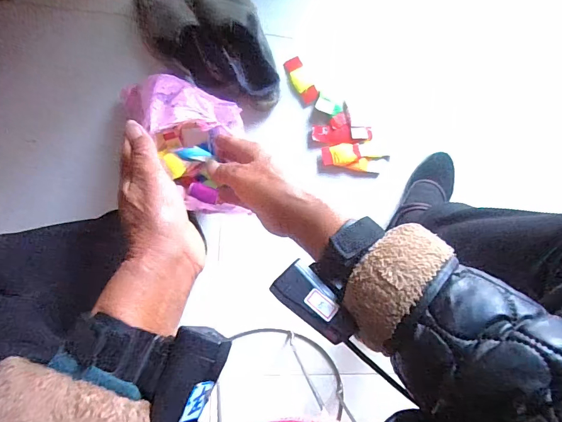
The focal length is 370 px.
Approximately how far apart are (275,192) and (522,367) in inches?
7.92

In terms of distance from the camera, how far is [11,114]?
0.556 m

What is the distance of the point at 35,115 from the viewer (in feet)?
1.866

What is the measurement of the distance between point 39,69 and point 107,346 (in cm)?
52.0

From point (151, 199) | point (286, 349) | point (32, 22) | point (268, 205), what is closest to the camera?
point (151, 199)

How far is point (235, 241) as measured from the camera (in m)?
0.660

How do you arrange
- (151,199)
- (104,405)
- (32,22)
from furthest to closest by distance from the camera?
(32,22) → (151,199) → (104,405)

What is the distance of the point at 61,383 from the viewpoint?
0.657ft

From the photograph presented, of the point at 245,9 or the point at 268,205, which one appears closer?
the point at 268,205

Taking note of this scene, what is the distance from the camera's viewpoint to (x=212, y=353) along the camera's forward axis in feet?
0.761

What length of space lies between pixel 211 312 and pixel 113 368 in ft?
1.373

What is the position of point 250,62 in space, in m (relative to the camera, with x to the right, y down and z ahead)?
(-0.047, -0.232, 0.584)

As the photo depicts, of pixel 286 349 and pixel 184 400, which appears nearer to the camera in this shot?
pixel 184 400

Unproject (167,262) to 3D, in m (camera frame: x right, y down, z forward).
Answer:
(-0.077, 0.035, 0.254)

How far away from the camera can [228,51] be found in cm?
57.7

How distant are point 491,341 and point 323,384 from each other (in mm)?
516

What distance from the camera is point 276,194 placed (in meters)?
0.311

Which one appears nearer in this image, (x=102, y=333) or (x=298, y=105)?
(x=102, y=333)

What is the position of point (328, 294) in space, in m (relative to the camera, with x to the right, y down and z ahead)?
(0.036, 0.064, 0.285)

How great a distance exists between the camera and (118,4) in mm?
570

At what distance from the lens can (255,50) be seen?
581mm

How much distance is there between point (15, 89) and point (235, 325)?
50.0 cm

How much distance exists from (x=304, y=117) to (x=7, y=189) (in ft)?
1.576
